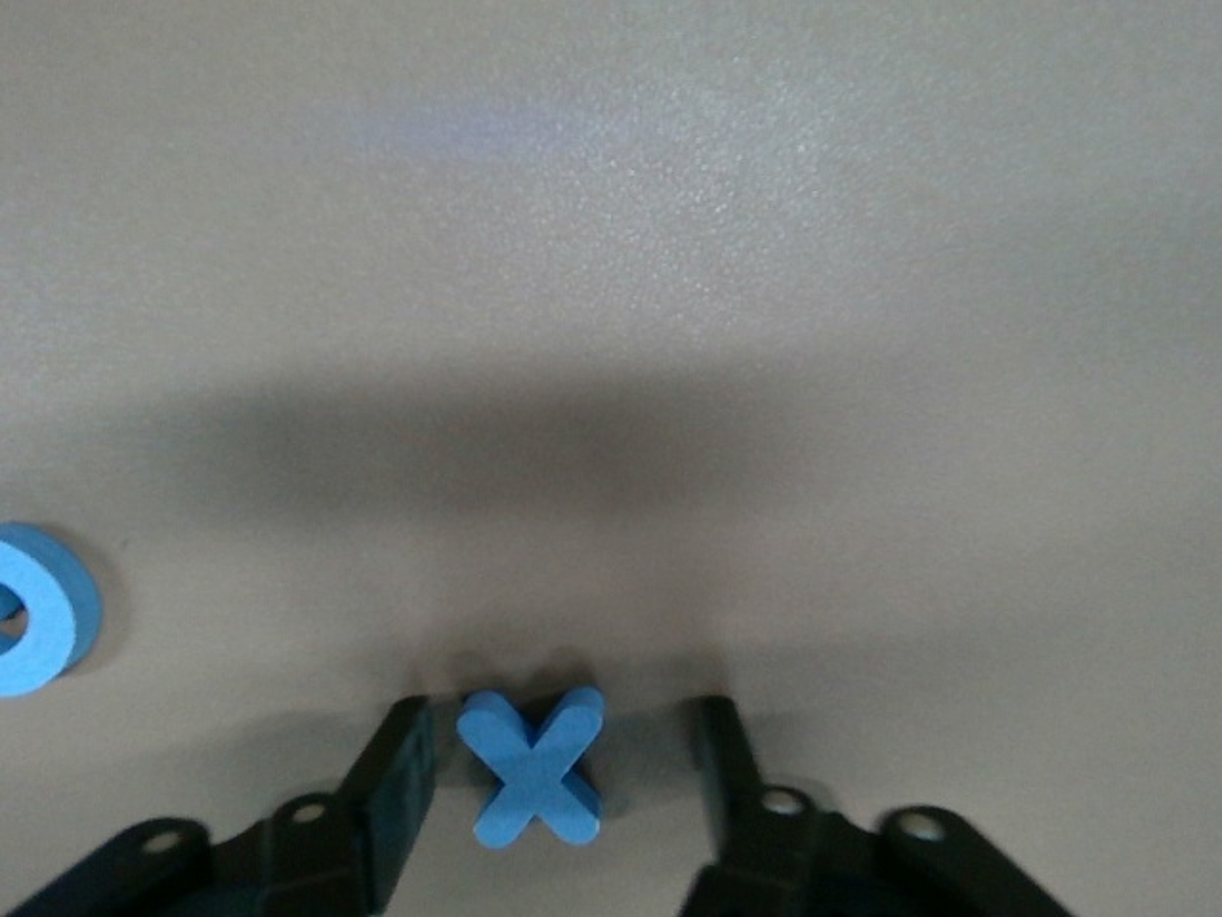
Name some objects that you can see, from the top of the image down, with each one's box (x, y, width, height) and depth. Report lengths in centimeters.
blue ring: [0, 523, 101, 174]; 13.9 cm
blue letter x: [458, 688, 147, 160]; 14.8 cm

